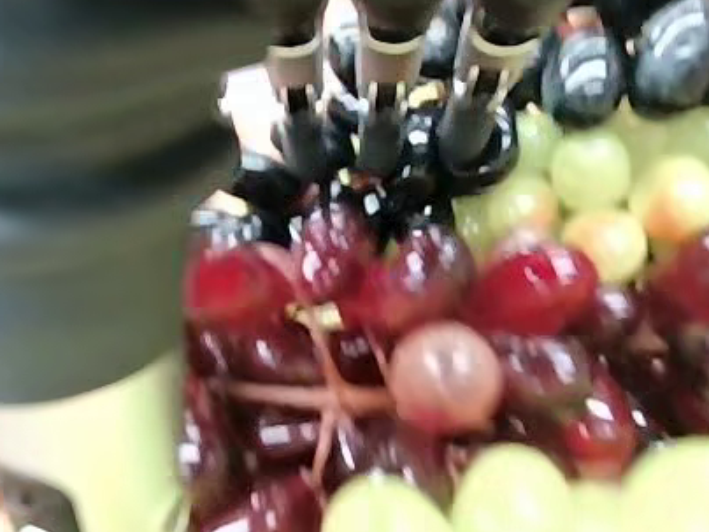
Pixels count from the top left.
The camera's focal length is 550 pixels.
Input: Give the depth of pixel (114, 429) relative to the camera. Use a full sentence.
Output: From the lens, pixel (114, 429) is about 6.7 cm away.
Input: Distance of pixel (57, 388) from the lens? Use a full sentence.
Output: Measured from the camera, pixel (57, 388) is 6.1 cm away.
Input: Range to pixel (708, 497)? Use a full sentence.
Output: From where the picture was taken, pixel (708, 497) is about 8.1 cm away.
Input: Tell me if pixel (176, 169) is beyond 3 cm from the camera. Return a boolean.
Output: true
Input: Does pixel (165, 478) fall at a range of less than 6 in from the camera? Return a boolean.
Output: true
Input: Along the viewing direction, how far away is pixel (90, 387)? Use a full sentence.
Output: Measured from the camera, pixel (90, 387) is 6.3 cm away.
